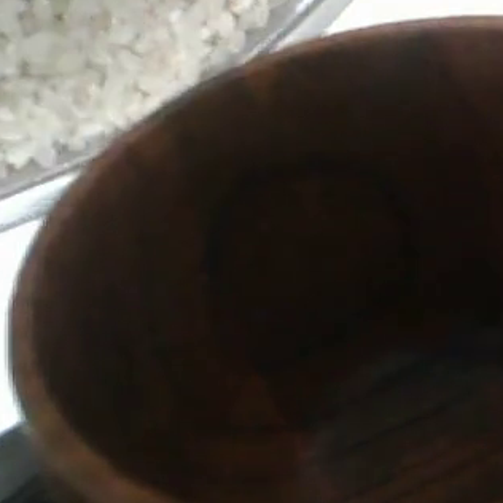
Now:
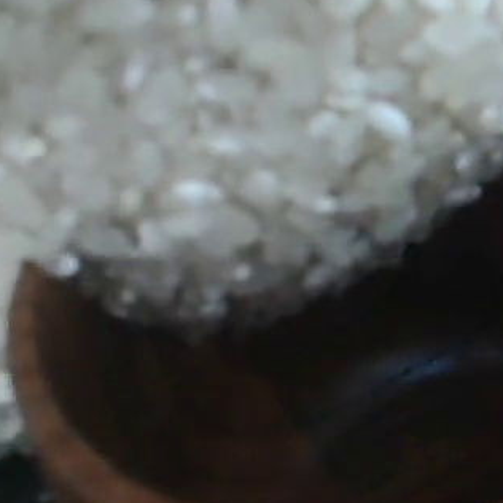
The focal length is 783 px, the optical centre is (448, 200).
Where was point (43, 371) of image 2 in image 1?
on the gripper
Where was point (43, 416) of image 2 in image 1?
on the gripper
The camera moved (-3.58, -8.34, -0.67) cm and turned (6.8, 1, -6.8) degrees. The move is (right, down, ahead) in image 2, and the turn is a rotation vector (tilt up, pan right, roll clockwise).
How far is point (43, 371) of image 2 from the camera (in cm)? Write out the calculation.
In image 1: it moves with the camera, so can't triangulate
Depth by eye ≈ 7.0 cm
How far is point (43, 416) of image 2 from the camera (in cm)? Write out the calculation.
In image 1: it moves with the camera, so can't triangulate
Depth by eye ≈ 6.6 cm
